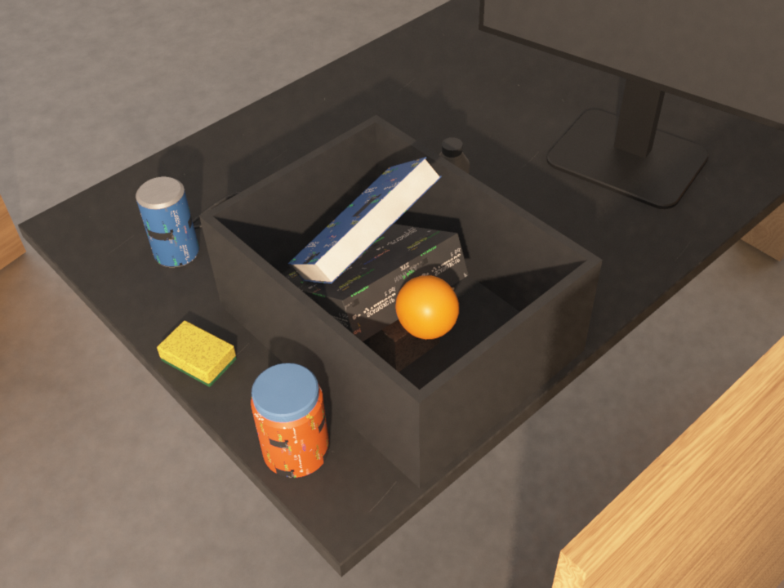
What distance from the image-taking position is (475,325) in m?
1.239

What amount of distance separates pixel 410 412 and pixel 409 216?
43.4 centimetres

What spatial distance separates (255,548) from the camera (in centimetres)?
197.5

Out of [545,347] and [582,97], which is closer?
[545,347]

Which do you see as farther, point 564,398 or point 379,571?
point 564,398

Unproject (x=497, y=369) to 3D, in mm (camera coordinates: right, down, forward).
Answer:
(121, 86, 1044)

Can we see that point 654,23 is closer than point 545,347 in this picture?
No

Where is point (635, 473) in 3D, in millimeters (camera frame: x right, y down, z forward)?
(552, 406, 2075)

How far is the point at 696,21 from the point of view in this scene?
1249 mm

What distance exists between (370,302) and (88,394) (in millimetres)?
1399

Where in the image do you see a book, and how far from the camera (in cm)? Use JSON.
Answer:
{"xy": [363, 221], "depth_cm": 105.4}

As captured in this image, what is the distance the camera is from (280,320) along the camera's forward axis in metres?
1.132

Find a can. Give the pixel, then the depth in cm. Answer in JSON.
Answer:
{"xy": [167, 221], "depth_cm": 126.4}

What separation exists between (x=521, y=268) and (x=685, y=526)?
0.544 metres

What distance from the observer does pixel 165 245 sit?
1295 millimetres

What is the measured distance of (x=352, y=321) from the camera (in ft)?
3.549

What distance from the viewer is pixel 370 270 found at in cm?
113.0

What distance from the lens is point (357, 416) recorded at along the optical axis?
110.7 centimetres

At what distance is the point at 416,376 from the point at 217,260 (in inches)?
11.80
